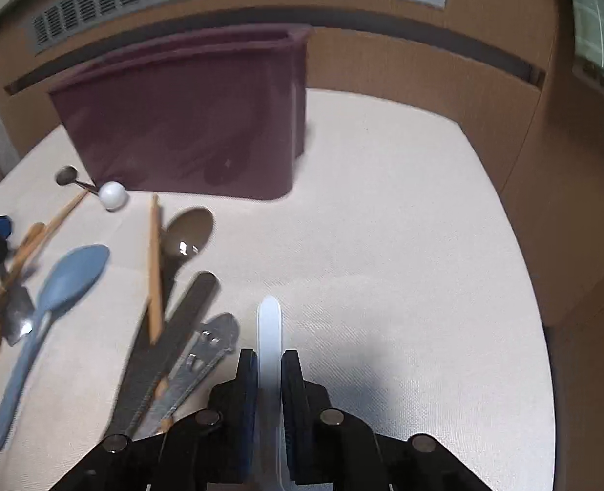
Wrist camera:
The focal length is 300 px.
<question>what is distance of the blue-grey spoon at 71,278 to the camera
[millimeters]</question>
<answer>The depth is 140 millimetres.</answer>
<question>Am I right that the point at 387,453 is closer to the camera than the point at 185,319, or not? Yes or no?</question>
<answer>Yes</answer>
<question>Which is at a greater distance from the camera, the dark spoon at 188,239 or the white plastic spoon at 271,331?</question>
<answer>The dark spoon is the more distant one.</answer>
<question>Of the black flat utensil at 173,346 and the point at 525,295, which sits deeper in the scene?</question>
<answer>The farther one is the point at 525,295.</answer>
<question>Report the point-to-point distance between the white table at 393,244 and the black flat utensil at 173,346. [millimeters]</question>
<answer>roughly 134 millimetres</answer>
